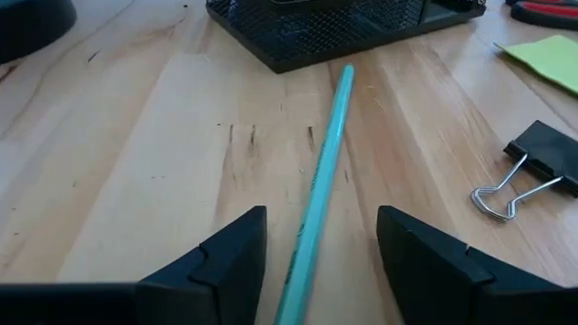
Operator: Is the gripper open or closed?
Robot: The gripper is open, with a gap between its two fingers.
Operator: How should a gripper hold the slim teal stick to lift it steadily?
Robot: Across its narrow width, near the middle.
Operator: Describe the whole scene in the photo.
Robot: A slim teal pen-like stick lies on a light wooden surface, pointing away from the camera. A black binder clip with silver wire handles and a yellow-green piece of paper are on the right. At the back are a black mesh holder, part of a dark rounded object on the left and part of a red and black item on the right.
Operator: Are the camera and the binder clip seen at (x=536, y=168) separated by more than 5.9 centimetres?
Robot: yep
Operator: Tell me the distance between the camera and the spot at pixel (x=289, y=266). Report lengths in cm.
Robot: 8.9 centimetres
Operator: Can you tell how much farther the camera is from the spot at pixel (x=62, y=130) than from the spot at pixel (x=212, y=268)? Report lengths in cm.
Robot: 6.4 centimetres
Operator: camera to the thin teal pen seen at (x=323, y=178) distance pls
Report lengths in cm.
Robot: 10.9 centimetres
